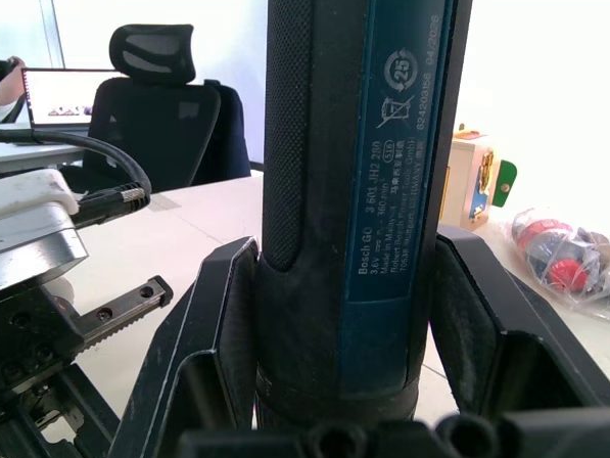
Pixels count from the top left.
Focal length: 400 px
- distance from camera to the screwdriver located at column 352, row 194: 7 centimeters
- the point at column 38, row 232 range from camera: 9 centimeters
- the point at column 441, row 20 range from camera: 6 centimeters
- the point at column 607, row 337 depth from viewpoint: 35 centimeters
